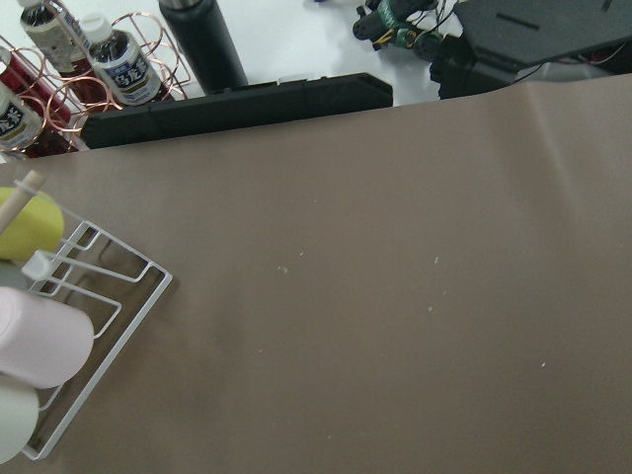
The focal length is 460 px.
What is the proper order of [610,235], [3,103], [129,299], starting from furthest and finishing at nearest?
[3,103] > [129,299] > [610,235]

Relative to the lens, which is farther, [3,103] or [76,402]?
[3,103]

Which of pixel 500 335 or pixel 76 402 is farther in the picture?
pixel 76 402

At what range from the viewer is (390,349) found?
1.457ft

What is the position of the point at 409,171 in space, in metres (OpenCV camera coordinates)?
(0.100, -0.073, 0.493)

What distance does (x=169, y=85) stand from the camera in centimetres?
64.0

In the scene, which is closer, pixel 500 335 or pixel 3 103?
pixel 500 335

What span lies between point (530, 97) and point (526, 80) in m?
0.026

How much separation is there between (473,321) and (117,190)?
0.417m

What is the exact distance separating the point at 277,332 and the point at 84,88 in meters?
0.415

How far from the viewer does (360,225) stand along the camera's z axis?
1.584 feet

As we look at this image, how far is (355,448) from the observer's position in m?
0.424

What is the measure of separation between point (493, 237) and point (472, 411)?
0.551 ft

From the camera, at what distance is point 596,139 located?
0.475 m

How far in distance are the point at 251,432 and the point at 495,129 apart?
1.307 feet

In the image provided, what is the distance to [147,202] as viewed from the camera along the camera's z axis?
52.5 centimetres

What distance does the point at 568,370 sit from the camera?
0.418 m

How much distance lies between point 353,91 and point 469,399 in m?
0.338

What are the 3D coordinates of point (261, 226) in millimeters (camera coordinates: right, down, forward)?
(-60, -14, 498)

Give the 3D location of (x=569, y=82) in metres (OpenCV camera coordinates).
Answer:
(0.275, -0.171, 0.499)

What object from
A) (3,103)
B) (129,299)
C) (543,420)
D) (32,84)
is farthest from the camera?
(32,84)

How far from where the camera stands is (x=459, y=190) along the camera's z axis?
47.9 cm

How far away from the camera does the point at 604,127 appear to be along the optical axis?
47.7 cm
